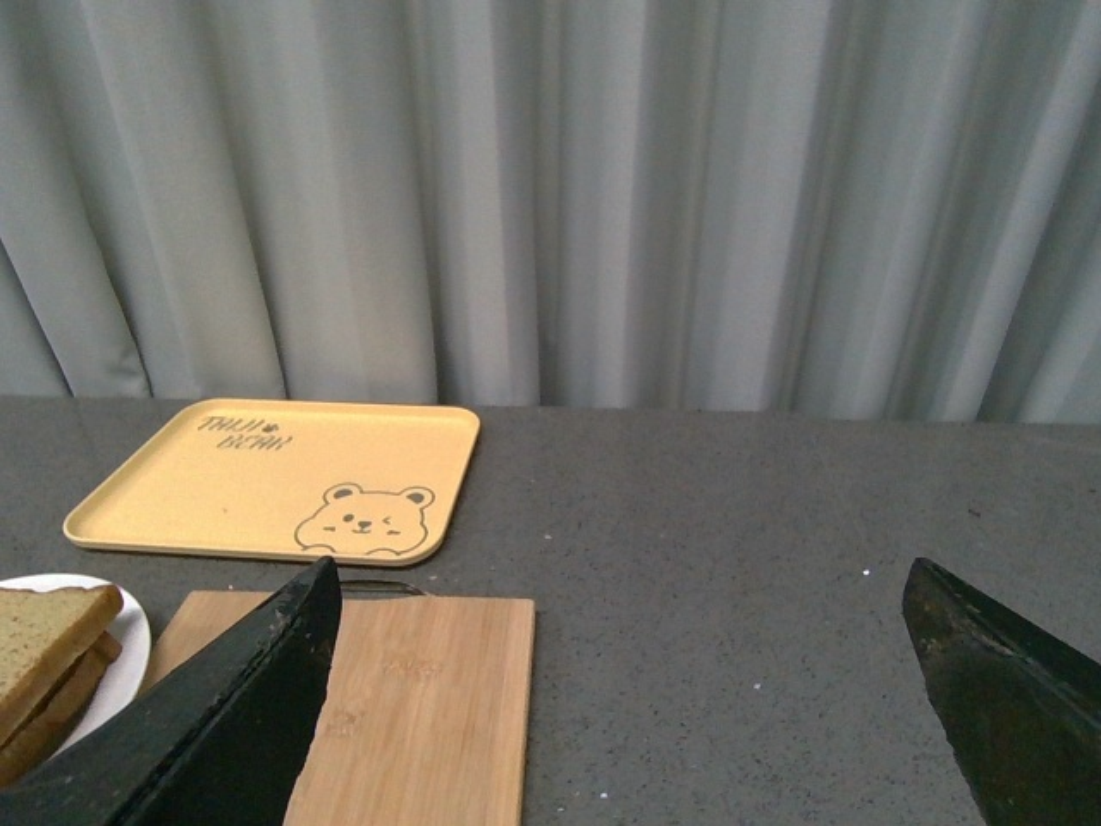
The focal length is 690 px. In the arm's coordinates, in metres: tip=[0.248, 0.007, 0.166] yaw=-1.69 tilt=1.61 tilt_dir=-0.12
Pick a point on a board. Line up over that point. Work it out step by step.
Board: at (415, 706)
Spot straight below the gripper: below the picture
Offset right in the picture ~ -0.094 m
Offset up in the picture ~ 0.195 m
Picture right, in the arm's axes = (cos(yaw), sin(yaw)) = (cos(-1.69), sin(-1.69)) = (-0.119, -0.993)
Picture up, in the arm's axes = (-sin(yaw), cos(yaw)) = (0.993, -0.119)
Move = offset right * picture right + offset up * picture up = -0.094 * (-0.119, -0.993) + 0.195 * (0.993, -0.119) = (0.205, 0.070) m
Target = tip + move = (0.248, 0.007) + (0.205, 0.070) = (0.453, 0.077) m
Distance to move = sqrt(0.205**2 + 0.070**2) = 0.217 m
Lined up already (within 0.02 m)? 0.217 >= 0.02, so no
